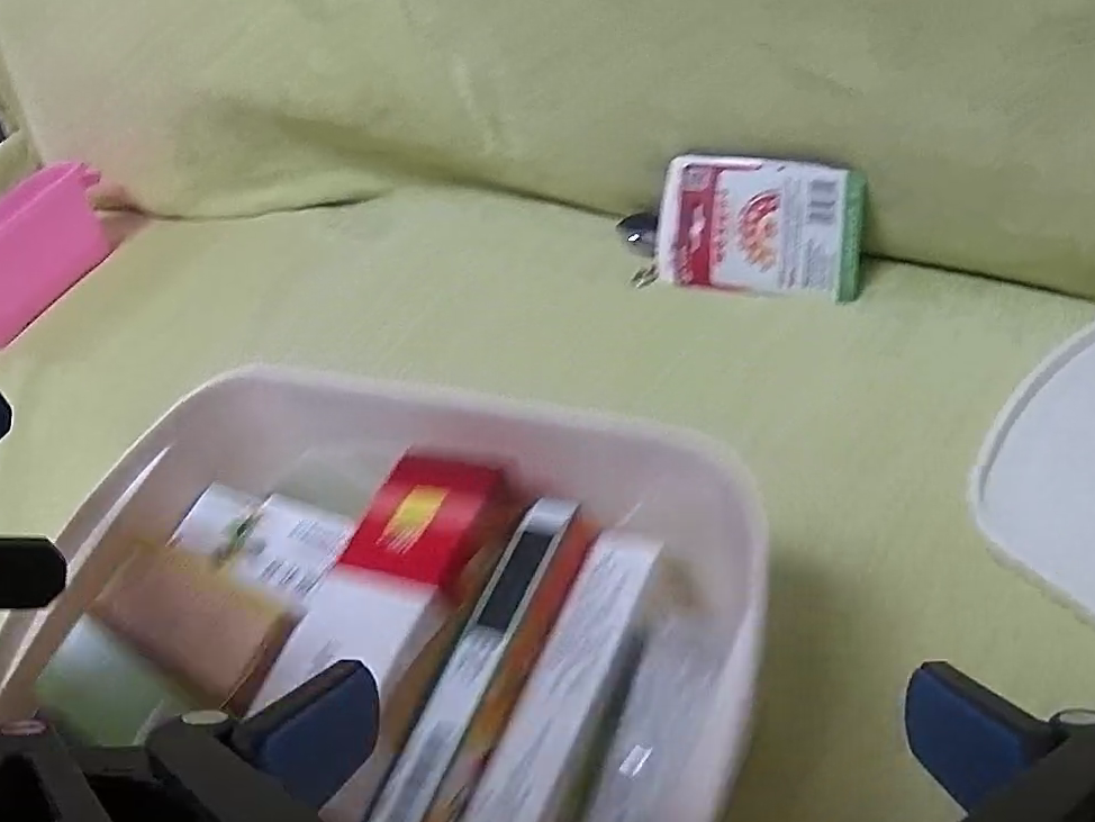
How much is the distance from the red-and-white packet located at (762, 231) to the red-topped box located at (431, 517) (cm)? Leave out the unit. 31.4
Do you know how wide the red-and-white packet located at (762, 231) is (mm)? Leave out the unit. 85
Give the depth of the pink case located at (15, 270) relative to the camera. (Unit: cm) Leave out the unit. 73.2
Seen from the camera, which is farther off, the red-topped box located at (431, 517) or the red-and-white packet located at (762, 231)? red-and-white packet
